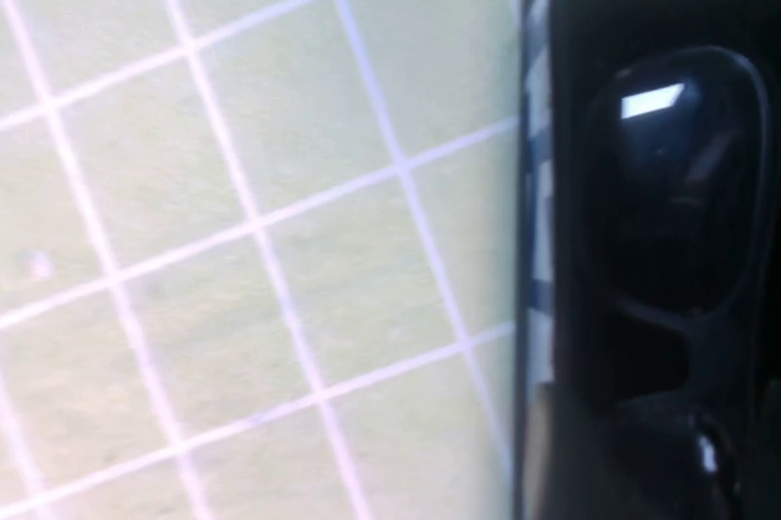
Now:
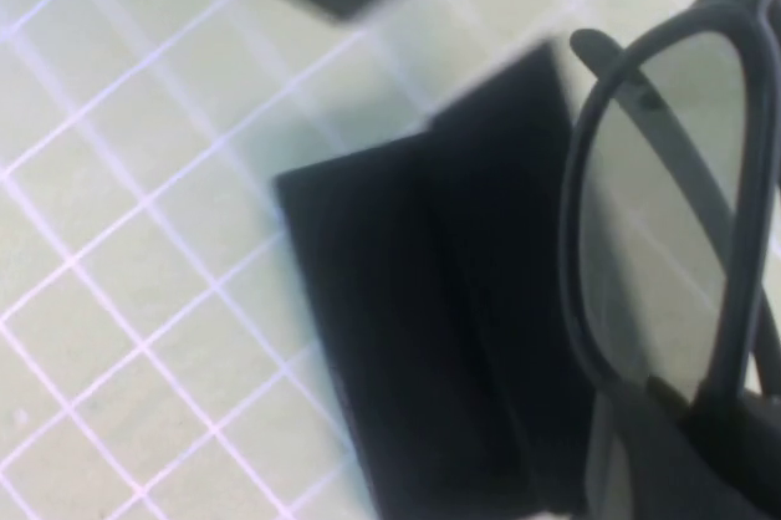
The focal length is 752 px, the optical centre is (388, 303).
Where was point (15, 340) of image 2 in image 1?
[67, 142]
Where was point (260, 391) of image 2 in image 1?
[412, 363]
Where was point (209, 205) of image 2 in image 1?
[441, 29]
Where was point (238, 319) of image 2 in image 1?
[419, 236]
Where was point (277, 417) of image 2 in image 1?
[425, 415]
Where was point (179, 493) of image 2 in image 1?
[236, 471]
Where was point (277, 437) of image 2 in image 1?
[414, 445]
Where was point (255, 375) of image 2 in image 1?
[414, 335]
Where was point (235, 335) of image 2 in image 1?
[405, 260]
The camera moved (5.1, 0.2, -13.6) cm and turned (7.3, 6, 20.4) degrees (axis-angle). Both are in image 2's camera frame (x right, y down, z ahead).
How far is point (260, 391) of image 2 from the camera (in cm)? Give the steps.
In image 1: (412, 363)
Lens distortion: small
With the camera's turn undone = (412, 363) rotated by (-7.3, -6, -20.4) degrees = (371, 461)
Disparity in x = 371 - 260 = 111 px
Pixels from centre = 371 - 388 = -17 px
Depth = (focal length × move right - pixels from centre × move ahead) / disparity = (752 × 5.1 - (-17) × (-13.6)) / 111 = (3835.2 - 231.2) / 111 = 3604 / 111 = 32.5 cm
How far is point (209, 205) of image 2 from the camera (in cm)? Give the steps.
In image 1: (441, 29)
Lens distortion: small
With the camera's turn undone = (441, 29) rotated by (-7.3, -6, -20.4) degrees = (284, 143)
Disparity in x = 284 - 209 = 75 px
Pixels from centre = 284 - 388 = -104 px
Depth = (focal length × move right - pixels from centre × move ahead) / disparity = (752 × 5.1 - (-104) × (-13.6)) / 75 = (3835.2 - 1414.4) / 75 = 2420.8 / 75 = 32.3 cm
